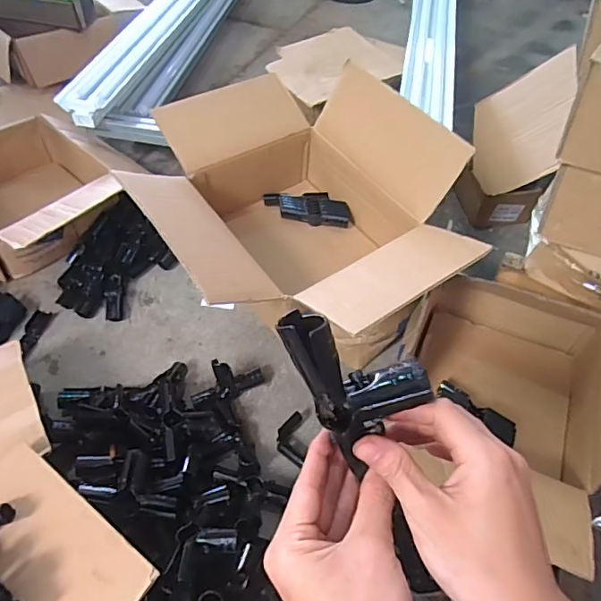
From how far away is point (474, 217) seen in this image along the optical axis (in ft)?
3.823

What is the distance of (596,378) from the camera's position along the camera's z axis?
31.62 inches

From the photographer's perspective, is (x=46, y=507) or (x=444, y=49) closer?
(x=46, y=507)

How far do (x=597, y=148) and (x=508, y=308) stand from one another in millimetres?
428

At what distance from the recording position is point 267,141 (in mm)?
933

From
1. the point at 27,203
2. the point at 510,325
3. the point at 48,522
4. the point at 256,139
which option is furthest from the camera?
the point at 27,203

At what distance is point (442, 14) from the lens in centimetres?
146.4

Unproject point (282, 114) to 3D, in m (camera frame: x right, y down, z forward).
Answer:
(-0.034, -0.343, 0.938)

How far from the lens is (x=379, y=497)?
31.4 cm

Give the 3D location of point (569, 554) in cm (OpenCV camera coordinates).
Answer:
(31.3, 29.7, 59.2)

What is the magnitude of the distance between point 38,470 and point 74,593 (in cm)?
16.1

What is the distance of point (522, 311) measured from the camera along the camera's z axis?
40.24 inches

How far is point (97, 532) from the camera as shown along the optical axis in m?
0.613

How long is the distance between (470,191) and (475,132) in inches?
7.86

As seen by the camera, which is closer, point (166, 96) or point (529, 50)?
point (166, 96)

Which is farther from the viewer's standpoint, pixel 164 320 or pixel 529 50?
pixel 529 50

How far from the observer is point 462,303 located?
3.133 ft

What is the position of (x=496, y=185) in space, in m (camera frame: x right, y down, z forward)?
(0.448, -0.262, 1.158)

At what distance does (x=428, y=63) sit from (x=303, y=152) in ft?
1.711

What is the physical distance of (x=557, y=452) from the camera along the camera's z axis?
2.622ft

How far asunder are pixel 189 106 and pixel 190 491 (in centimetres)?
61.8

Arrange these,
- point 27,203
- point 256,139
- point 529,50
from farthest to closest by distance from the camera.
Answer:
point 529,50
point 27,203
point 256,139

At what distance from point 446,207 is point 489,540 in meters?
1.049
